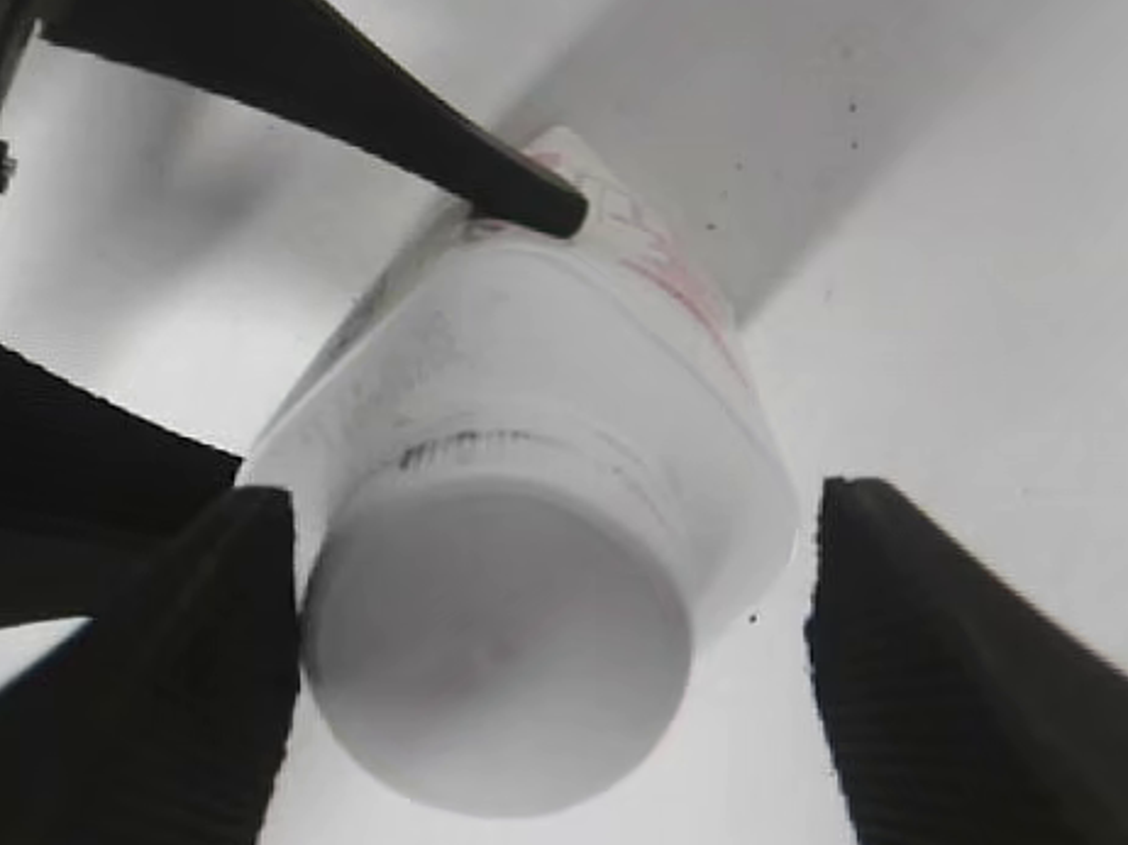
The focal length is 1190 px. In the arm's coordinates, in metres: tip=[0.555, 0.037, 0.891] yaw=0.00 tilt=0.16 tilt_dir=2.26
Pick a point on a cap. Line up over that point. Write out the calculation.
Cap: at (496, 648)
Where the gripper would land: (560, 575)
Error right in the image ≈ -0.005 m
Error up in the image ≈ -0.001 m
Image right, in the arm's axes = (cos(yaw), sin(yaw)) = (cos(0.00), sin(0.00)) = (1.000, 0.000)
Image up, in the arm's axes = (-sin(yaw), cos(yaw)) = (0.000, 1.000)
Move = error right × image right + error up × image up = -0.005 × (1.000, 0.000) + (-0.001) × (0.000, 1.000) = (-0.005, -0.001) m
Target = tip + move = (0.555, 0.037) + (-0.005, -0.001) = (0.550, 0.036) m
Distance to move = √((-0.005)² + (-0.001)²) = 0.005 m
Lined up already (within 0.02 m)? 0.005 < 0.02, so yes
